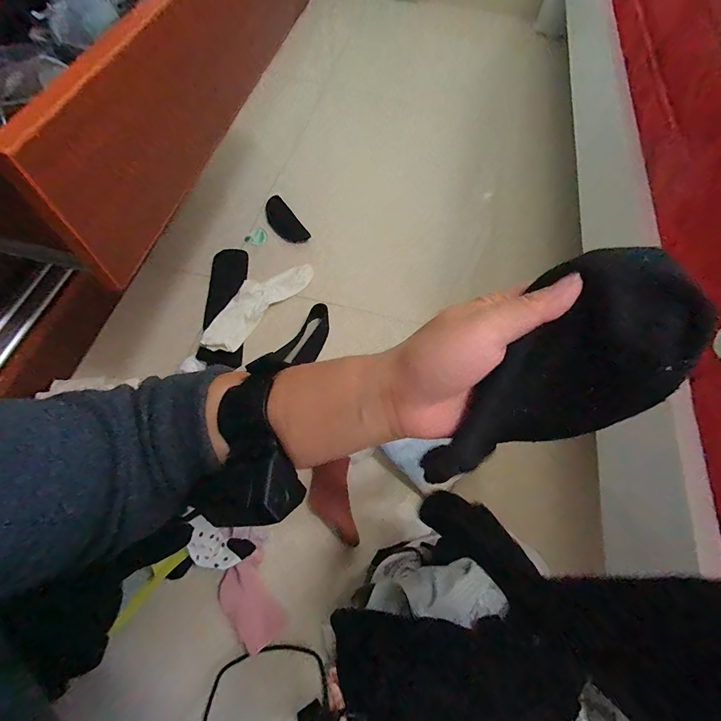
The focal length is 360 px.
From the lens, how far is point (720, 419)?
1.178ft

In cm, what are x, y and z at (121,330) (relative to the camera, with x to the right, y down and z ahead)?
(-54.3, -6.9, 82.6)

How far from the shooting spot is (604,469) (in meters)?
0.449

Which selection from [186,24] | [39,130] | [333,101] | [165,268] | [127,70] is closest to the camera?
[39,130]

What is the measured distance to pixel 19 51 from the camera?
413 mm

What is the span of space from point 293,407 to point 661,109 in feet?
2.442

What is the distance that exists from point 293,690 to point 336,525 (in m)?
0.210

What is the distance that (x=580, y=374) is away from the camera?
185 mm

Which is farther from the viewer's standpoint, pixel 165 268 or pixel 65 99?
pixel 165 268

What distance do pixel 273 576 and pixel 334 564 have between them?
0.314 feet

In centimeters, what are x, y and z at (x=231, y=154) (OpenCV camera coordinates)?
(-35.7, -57.3, 101.1)

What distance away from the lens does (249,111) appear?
108.4 centimetres

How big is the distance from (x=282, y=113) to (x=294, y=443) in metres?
1.205

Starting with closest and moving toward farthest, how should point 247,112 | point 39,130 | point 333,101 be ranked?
point 39,130 < point 247,112 < point 333,101

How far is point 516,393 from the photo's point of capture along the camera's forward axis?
0.646 feet

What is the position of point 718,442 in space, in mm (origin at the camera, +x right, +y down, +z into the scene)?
(349, 80, 354)

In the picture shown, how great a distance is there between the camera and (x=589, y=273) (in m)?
0.172

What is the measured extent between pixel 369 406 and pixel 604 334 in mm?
123

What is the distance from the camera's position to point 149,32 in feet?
1.221

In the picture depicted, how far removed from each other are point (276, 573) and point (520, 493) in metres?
0.396

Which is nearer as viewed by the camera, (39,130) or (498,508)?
(39,130)

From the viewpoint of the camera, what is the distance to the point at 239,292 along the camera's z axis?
0.760 meters

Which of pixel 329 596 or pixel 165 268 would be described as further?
pixel 165 268
